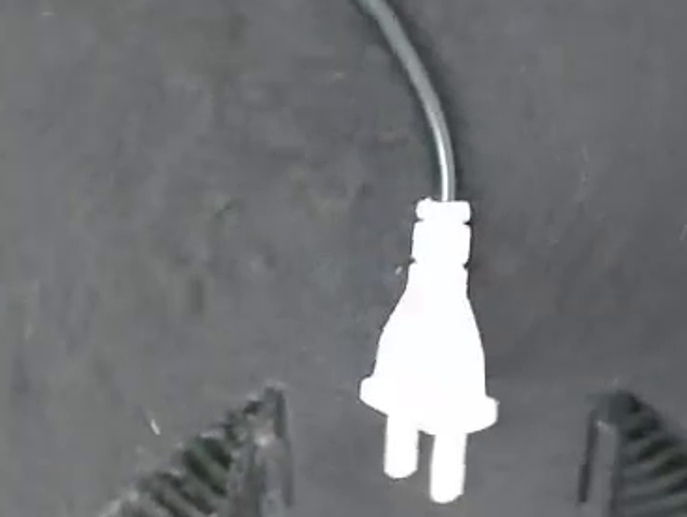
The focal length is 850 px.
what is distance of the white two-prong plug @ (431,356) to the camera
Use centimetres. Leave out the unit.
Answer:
14.4
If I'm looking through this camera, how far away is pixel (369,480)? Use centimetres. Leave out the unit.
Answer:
16.5
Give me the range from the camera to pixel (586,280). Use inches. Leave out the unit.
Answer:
5.9
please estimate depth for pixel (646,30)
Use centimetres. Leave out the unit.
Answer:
13.5
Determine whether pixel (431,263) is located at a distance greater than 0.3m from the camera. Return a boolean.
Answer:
false
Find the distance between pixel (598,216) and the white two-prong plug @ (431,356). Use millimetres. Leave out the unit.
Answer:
37
